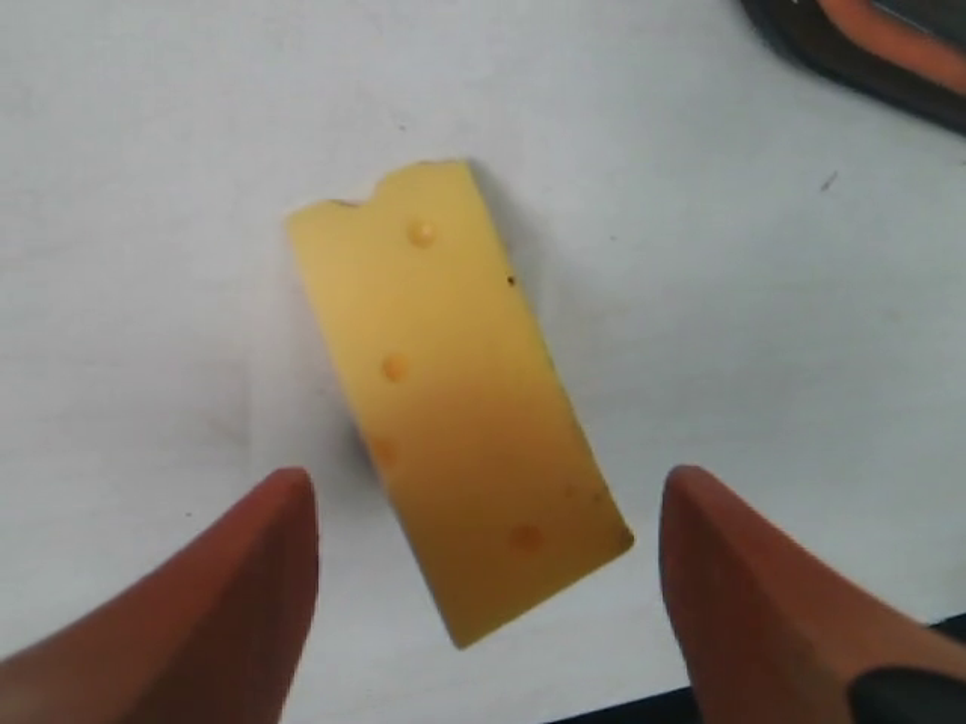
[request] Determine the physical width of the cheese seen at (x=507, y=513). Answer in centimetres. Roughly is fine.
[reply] ~3 centimetres.
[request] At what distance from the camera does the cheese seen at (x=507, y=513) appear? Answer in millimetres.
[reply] ~108 millimetres.
